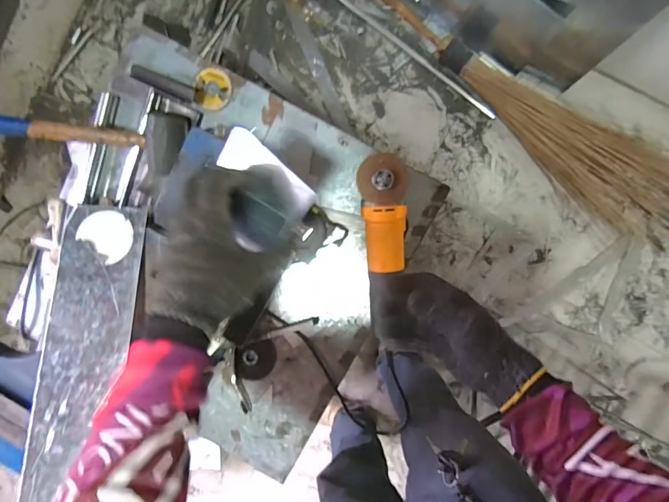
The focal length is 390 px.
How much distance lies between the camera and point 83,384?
0.462 meters

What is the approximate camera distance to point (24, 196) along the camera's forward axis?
126.3cm

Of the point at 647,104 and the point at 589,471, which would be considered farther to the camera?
the point at 647,104

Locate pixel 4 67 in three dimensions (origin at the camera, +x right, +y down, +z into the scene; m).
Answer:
(-0.915, -0.509, 1.072)

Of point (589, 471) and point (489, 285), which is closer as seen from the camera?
point (589, 471)

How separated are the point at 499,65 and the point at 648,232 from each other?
63.0 centimetres

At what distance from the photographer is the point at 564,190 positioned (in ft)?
3.607

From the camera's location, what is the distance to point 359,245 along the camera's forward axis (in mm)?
665

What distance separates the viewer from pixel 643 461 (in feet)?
1.045

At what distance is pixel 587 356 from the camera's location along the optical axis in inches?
44.96

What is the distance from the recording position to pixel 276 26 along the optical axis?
1134 millimetres

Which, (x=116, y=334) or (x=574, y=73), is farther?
(x=574, y=73)

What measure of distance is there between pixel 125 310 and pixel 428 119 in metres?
0.953

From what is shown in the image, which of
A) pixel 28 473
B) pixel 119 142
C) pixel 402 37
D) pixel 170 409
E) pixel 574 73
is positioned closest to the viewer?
pixel 170 409

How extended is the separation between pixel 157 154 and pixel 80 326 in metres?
0.287

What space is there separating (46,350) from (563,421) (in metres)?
0.563

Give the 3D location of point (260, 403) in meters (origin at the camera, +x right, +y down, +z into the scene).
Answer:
(-0.133, 0.276, 0.697)

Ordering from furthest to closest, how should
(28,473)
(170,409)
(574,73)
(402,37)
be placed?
1. (402,37)
2. (574,73)
3. (28,473)
4. (170,409)

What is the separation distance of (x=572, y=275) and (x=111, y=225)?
1175mm

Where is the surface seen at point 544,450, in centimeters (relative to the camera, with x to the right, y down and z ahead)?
(18.9, 17.9, 34.9)

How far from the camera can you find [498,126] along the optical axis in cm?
110.9

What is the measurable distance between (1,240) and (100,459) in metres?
1.388

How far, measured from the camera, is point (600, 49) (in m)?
0.904
